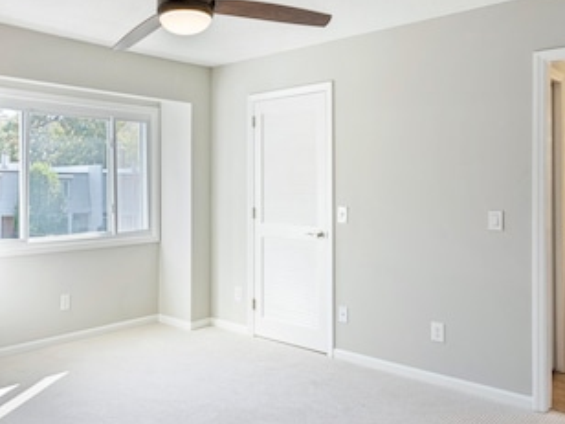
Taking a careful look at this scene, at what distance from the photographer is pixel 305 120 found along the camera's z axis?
15.2ft

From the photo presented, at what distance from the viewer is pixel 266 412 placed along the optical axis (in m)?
3.41

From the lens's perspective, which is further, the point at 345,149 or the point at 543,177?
the point at 345,149

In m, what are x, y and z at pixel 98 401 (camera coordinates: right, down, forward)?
(-1.14, 1.16, 3.36)

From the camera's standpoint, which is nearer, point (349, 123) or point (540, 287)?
point (540, 287)

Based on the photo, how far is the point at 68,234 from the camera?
4.66m

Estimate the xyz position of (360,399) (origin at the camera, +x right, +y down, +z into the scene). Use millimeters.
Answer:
(451, 1160, 3715)

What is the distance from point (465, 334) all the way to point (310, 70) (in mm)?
2217

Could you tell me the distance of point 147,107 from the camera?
5212 mm

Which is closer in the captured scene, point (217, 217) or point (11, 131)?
point (11, 131)

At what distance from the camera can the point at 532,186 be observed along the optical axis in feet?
12.1

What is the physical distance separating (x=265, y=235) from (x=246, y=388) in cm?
151

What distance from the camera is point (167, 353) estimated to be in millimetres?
4402

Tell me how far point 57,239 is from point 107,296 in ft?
2.34

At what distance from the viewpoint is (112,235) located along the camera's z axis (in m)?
4.99

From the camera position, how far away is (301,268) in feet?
15.5

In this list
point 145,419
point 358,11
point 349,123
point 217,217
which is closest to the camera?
point 145,419

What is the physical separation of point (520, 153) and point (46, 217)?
348 centimetres

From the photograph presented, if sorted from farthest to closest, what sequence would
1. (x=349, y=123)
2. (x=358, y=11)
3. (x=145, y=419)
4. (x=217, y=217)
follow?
1. (x=217, y=217)
2. (x=349, y=123)
3. (x=358, y=11)
4. (x=145, y=419)

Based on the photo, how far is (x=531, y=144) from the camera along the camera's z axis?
367cm

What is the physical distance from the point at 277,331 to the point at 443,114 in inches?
85.8

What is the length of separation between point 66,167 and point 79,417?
228cm

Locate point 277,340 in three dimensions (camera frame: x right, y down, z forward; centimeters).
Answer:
(-7, 108, 488)
